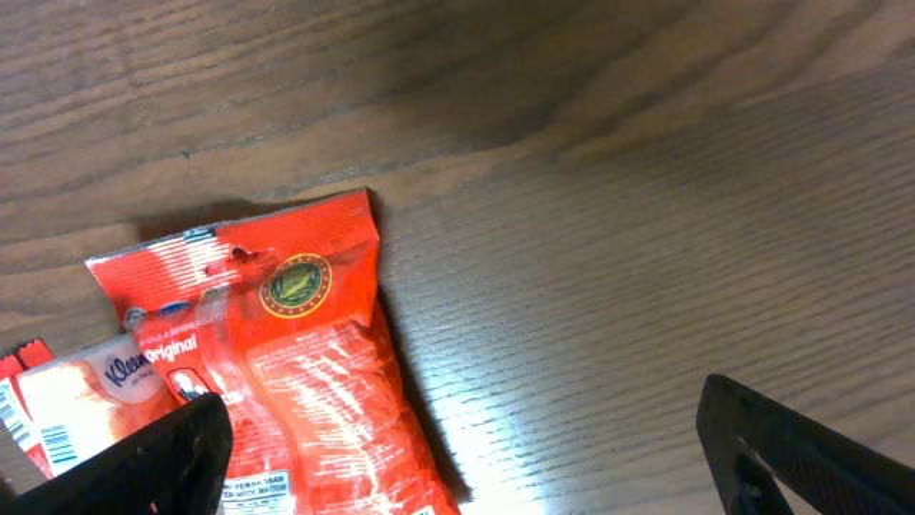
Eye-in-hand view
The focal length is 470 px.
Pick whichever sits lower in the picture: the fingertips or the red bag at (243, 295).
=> the fingertips
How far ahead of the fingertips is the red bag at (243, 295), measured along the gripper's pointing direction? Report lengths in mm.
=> 86
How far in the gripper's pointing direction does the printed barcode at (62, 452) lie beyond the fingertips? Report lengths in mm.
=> 45
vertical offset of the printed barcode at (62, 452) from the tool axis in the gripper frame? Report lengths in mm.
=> 58 down
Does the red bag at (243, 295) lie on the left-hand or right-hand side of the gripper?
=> left
